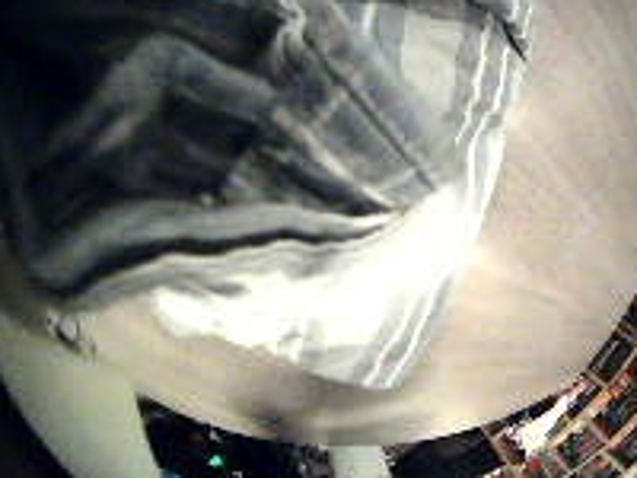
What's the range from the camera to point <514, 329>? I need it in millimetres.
219 mm.
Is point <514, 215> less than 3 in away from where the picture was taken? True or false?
False.
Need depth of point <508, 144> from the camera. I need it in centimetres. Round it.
13 cm.
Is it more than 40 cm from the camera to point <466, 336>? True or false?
False.
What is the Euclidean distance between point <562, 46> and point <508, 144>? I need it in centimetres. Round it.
12 cm.
